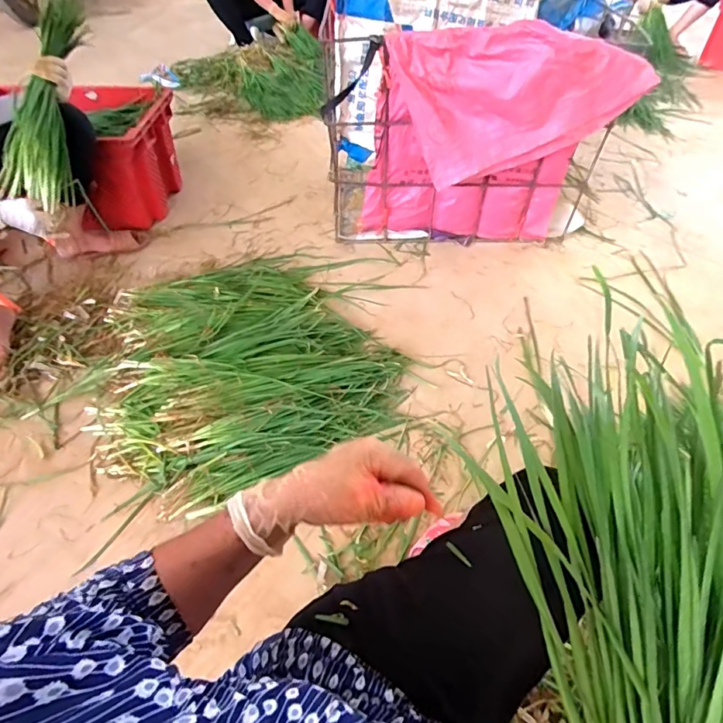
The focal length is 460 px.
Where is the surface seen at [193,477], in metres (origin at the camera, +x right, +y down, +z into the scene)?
(-0.346, 0.239, 0.936)

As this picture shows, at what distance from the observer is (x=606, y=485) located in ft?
1.371

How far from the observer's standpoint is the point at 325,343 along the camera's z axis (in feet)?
3.775

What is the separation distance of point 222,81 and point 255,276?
1541 mm

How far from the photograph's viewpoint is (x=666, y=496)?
15.08 inches

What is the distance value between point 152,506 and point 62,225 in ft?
2.575

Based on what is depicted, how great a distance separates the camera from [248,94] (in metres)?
2.173

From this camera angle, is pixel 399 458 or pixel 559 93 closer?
pixel 399 458

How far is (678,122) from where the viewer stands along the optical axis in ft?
6.998

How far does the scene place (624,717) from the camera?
319mm

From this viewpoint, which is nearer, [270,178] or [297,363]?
[297,363]

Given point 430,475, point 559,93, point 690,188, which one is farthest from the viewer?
point 690,188

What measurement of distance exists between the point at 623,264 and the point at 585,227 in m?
0.219

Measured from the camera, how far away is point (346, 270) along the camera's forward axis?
1413 mm

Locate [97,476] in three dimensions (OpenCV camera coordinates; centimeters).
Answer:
(-56.5, 24.5, 97.0)

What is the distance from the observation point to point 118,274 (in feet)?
4.605

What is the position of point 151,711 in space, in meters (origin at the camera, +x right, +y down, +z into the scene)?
(-0.098, 0.163, 0.213)

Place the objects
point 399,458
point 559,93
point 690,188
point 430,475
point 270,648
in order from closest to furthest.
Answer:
1. point 399,458
2. point 270,648
3. point 430,475
4. point 559,93
5. point 690,188

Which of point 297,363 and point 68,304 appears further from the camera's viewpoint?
point 68,304

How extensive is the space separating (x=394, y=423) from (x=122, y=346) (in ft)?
2.330

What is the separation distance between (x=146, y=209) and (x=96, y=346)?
0.535m

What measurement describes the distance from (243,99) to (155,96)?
2.836ft

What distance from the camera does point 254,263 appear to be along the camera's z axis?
140.0 centimetres
